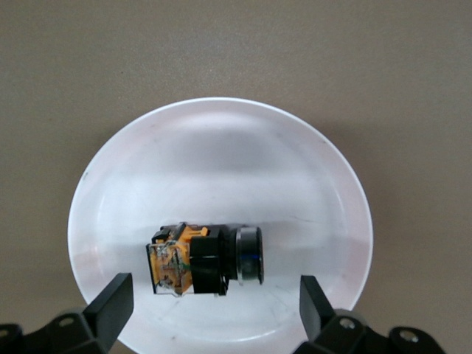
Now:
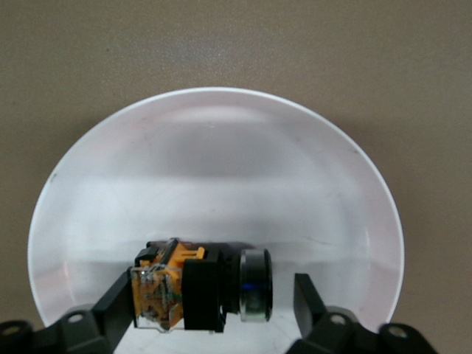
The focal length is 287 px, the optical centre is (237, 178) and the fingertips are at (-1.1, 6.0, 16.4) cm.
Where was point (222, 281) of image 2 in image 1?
[222, 253]
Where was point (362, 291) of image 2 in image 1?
[341, 261]
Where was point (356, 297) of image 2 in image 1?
[337, 266]
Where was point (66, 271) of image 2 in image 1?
[97, 254]
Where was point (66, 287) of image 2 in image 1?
[97, 267]
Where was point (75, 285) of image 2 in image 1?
[104, 265]
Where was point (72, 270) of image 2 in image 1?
[102, 252]
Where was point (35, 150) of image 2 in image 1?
[68, 156]
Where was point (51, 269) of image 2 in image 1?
[86, 252]
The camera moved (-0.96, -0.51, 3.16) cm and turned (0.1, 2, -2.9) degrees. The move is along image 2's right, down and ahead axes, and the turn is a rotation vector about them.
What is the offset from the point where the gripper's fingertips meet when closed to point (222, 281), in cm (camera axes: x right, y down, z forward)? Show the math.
Match in image 1: (222, 253)
Lens distortion: small
Without the rotation = (222, 253) rotated by (-0.1, -2, 2.9) degrees = (208, 253)
Disparity in y = 253 - 281 = -28 px
Pixels from centre = 253 - 178 = 75 px
Depth = (focal length * move down - pixels from centre * move ahead) / disparity = (287 * (-0.51) - 75 * 3.16) / (-28) = (-146.37 - 237) / (-28) = -383.37 / (-28) = 13.7 cm
Right of the camera = (x - centre x) * depth / focal length = (222 - 237) * 13.7 / 287 = -0.7 cm
Down from the camera = (y - centre y) * depth / focal length = (281 - 178) * 13.7 / 287 = 4.9 cm
From the fingertips = (right, down, depth) - fingertips = (-0.7, 4.9, 13.7) - (-1.1, 6.0, 16.4) = (0.4, -1.1, -2.7) cm
Would the fingertips close on that exact spot? maybe
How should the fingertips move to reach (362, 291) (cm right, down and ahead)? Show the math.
Match in image 1: (341, 261)
Lens distortion: small
Without the rotation = (341, 261) rotated by (-0.1, -2, 2.9) degrees = (326, 265)
Disparity in x = 326 - 362 = -36 px
Pixels from centre = 326 - 237 = 89 px
Depth = (focal length * move right - pixels from centre * move ahead) / disparity = (287 * (-0.96) - 89 * 3.16) / (-36) = (-275.52 - 281.24) / (-36) = -556.76 / (-36) = 15.5 cm
Right of the camera = (x - centre x) * depth / focal length = (362 - 237) * 15.5 / 287 = 6.8 cm
Down from the camera = (y - centre y) * depth / focal length = (291 - 178) * 15.5 / 287 = 6.1 cm
From the fingertips = (right, down, depth) - fingertips = (6.8, 6.1, 15.5) - (-1.1, 6.0, 16.4) = (7.9, 0.1, -0.9) cm
Would the fingertips close on that exact spot? no
